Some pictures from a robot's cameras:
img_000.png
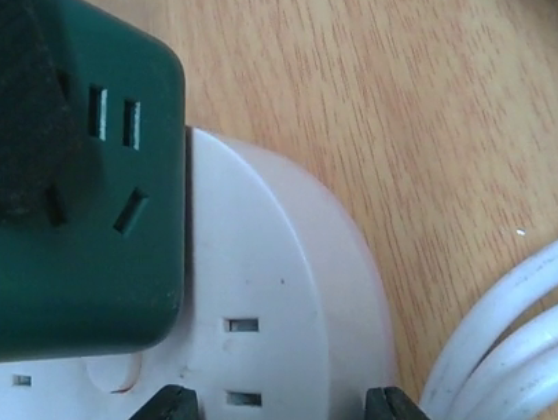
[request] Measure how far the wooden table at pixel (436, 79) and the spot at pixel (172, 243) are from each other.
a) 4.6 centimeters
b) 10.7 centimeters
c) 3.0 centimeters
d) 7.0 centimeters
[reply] d)
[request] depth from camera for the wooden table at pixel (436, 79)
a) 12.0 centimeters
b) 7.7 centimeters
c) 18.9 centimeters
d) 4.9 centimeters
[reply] a)
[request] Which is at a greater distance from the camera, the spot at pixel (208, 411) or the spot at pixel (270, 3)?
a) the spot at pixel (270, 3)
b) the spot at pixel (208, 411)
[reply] a)
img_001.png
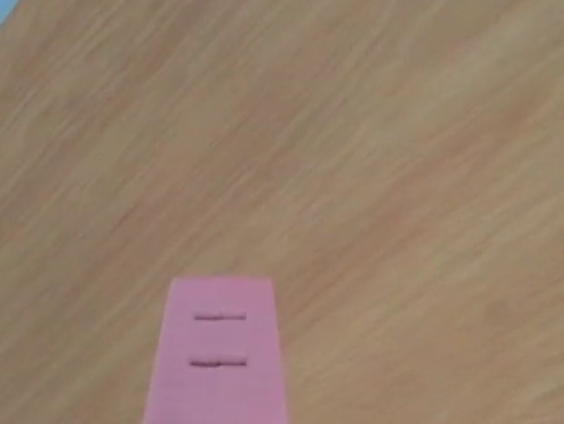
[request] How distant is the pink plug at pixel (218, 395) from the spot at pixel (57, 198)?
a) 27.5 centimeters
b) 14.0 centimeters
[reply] a)
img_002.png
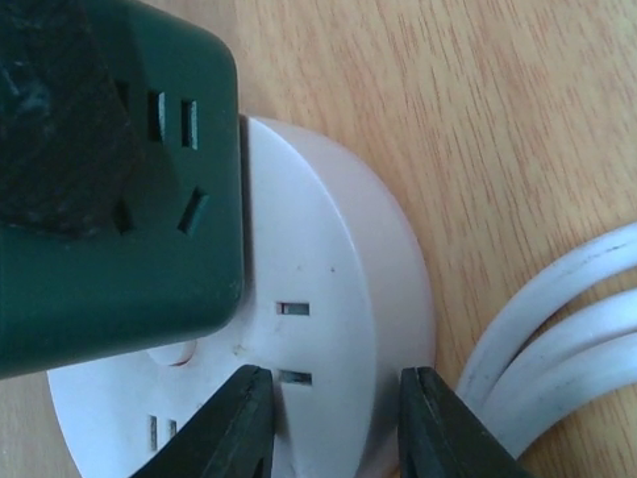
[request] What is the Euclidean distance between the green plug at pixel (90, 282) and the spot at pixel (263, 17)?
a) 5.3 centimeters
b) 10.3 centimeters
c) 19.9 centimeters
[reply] b)
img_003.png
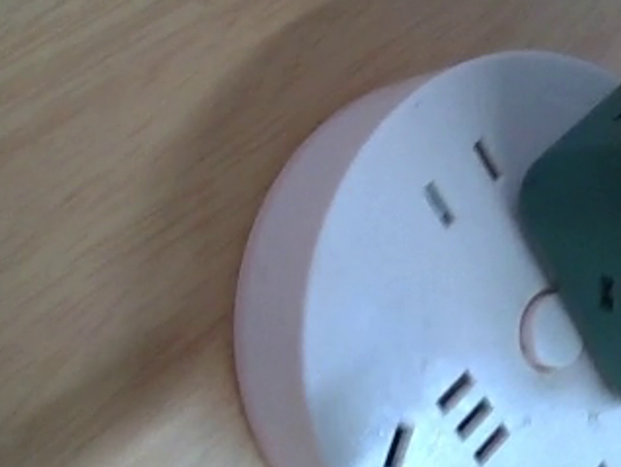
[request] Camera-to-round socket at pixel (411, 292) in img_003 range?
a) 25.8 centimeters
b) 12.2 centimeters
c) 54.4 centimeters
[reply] b)
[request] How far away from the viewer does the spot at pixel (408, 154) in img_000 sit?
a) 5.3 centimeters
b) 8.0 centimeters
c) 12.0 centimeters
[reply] c)
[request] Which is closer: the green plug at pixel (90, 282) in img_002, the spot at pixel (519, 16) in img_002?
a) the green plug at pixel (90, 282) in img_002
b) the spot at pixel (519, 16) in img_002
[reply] a)
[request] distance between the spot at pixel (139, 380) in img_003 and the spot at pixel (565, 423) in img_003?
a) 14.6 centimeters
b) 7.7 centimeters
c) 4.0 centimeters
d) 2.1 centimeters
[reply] b)
